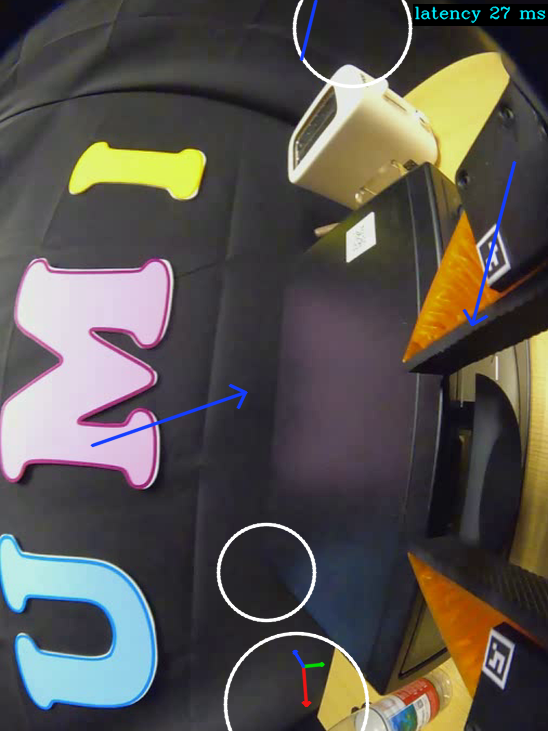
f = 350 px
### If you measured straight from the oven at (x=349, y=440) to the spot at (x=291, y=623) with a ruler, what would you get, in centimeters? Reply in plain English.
Around 47.1 centimetres.

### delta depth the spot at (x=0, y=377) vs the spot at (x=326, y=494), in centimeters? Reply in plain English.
About 14.4 centimetres further away.

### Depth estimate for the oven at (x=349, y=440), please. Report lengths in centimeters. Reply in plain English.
Close to 23.1 centimetres.

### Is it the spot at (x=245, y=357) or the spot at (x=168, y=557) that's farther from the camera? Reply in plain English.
The spot at (x=245, y=357), by depth.

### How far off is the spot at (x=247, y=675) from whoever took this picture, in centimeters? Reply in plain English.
Around 43.0 centimetres.

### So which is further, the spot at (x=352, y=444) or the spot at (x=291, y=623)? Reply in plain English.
I think the spot at (x=291, y=623).

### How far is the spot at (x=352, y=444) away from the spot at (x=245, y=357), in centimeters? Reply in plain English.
approx 34.4 centimetres

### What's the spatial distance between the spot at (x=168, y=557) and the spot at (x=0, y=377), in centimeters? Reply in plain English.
I'd say 43.7 centimetres.

